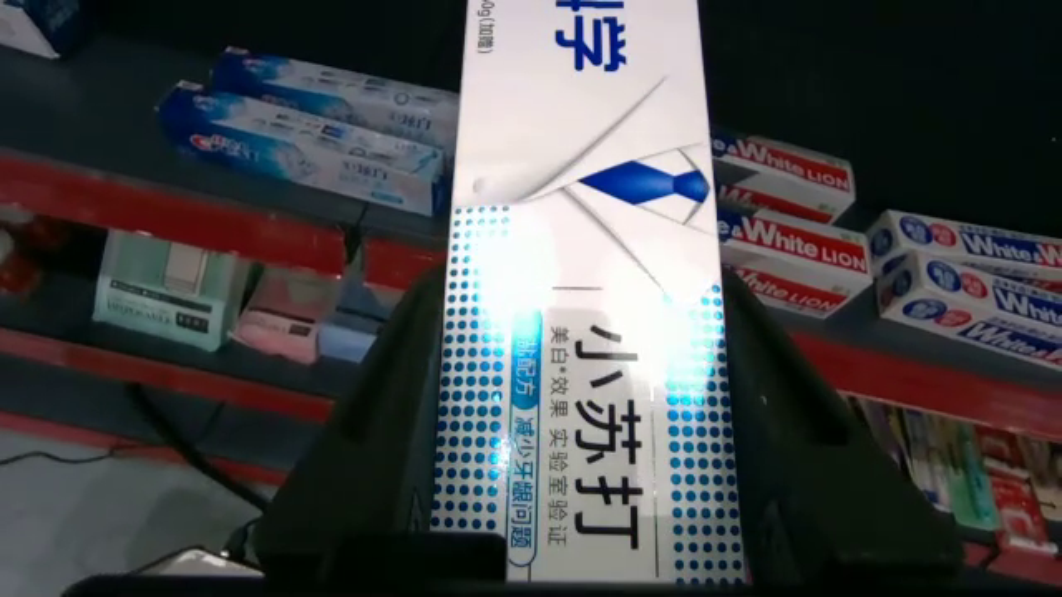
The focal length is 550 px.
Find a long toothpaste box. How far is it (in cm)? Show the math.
Location: (941, 297)
Endpoints: (964, 342), (985, 274)
Size in pixels = √((985 - 964)² + (342 - 274)²) = 71 px
Real size ≈ 5.3 cm
Distance from the camera = focal length · real size / size in pixels = 550 · 5.3 / 71 = 41.1 cm
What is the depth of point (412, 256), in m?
0.39
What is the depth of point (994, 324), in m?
0.39
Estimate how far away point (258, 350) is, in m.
0.77
